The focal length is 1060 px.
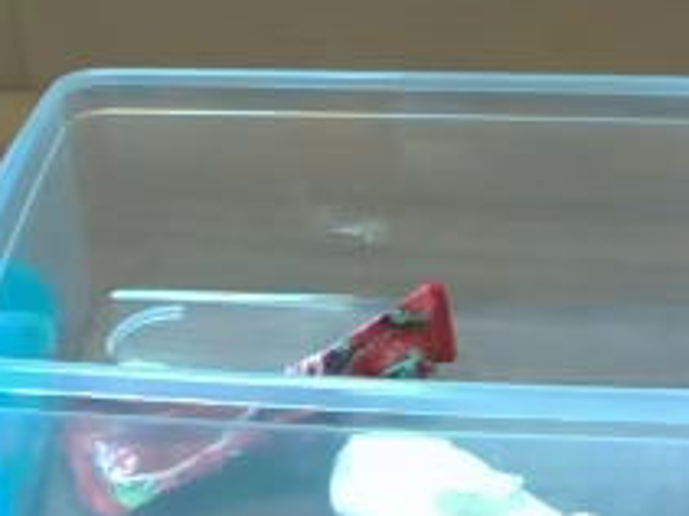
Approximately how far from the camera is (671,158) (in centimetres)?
42.2

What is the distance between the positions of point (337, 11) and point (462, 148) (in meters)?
0.218

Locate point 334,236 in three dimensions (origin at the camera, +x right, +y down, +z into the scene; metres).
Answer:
(-0.005, -0.009, 0.435)

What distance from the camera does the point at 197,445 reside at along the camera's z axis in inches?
10.44

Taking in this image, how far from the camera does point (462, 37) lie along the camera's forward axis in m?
0.618

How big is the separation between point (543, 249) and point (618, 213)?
3.2 centimetres

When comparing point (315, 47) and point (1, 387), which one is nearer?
point (1, 387)

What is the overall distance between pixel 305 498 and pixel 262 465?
16 millimetres

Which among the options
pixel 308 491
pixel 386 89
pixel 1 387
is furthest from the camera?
pixel 386 89

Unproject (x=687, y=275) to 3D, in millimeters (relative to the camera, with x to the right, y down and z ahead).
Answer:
(135, 6, 451)

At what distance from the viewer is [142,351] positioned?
41.4 centimetres

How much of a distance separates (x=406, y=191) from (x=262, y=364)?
88 millimetres

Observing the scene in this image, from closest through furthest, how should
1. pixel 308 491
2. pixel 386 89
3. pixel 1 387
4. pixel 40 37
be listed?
1. pixel 1 387
2. pixel 308 491
3. pixel 386 89
4. pixel 40 37

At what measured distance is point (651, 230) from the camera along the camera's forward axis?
0.439 meters

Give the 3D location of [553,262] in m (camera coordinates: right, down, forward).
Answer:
(0.082, 0.001, 0.446)

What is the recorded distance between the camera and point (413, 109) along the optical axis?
0.407 m

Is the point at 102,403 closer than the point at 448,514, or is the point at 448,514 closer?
the point at 102,403

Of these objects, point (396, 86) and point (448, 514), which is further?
point (396, 86)

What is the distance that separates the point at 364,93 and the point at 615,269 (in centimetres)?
12.8

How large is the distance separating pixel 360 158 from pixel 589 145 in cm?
8.6

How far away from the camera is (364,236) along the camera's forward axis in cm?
43.5

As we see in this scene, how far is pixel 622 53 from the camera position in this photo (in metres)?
0.628

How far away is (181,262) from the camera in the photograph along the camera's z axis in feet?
1.436
